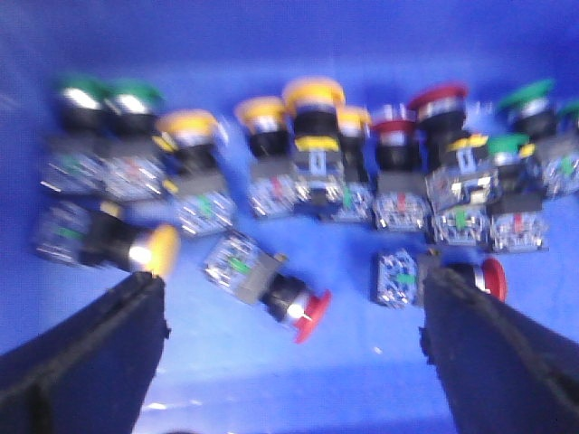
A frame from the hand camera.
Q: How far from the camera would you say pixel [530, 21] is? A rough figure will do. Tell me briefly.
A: It's about 31 cm away.
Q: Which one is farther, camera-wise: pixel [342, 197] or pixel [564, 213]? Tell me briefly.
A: I think pixel [564, 213].
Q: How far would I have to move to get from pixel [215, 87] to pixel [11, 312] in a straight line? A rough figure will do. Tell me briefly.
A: Close to 19 cm.
